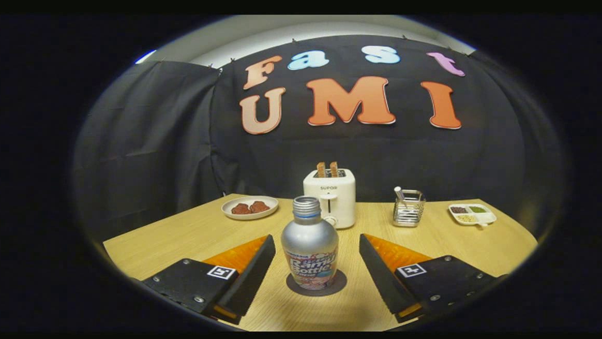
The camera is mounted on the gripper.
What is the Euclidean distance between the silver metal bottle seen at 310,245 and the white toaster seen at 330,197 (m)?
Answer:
0.224 m
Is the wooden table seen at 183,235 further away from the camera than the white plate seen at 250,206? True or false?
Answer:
False
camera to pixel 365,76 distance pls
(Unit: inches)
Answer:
23.3 in
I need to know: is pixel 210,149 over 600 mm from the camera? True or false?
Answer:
True
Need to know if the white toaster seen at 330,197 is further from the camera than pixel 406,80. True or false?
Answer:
False
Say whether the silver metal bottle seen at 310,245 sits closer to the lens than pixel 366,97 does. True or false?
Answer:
True
